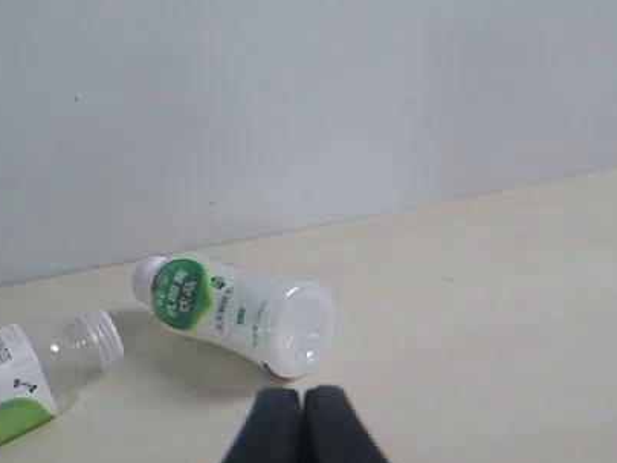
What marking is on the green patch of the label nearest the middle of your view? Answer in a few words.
White Chinese characters
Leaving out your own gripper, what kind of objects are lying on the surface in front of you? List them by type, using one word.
Bottles
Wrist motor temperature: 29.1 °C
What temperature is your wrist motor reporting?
My wrist motor is reporting 29.1 °C.
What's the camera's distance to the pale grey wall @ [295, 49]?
62.9 cm
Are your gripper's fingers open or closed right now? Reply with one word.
Closed
